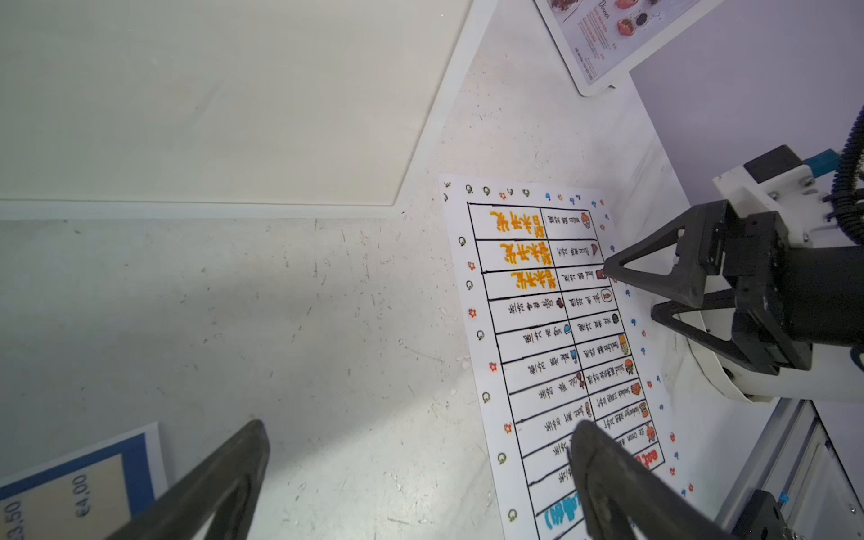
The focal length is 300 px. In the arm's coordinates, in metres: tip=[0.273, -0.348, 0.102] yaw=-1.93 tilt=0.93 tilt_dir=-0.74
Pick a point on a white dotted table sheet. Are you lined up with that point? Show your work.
White dotted table sheet: pixel (565, 366)
Where the gripper would land, going straight down: (357, 418)
Error right in the picture ≈ 0.163 m
Error up in the picture ≈ 0.028 m
Picture right, in the arm's axes = (cos(yaw), sin(yaw)) = (cos(-1.93), sin(-1.93)) = (-0.352, -0.936)
Picture up, in the arm's axes = (-sin(yaw), cos(yaw)) = (0.936, -0.352)
Move = error right × picture right + error up × picture up = 0.163 × (-0.352, -0.936) + 0.028 × (0.936, -0.352) = (-0.031, -0.162) m
Target = tip + move = (0.273, -0.348) + (-0.031, -0.162) = (0.242, -0.510) m
Length of the move = √((-0.031)² + (-0.162)²) = 0.165 m
Lined up (within 0.02 m)? 0.165 ≥ 0.02, so no
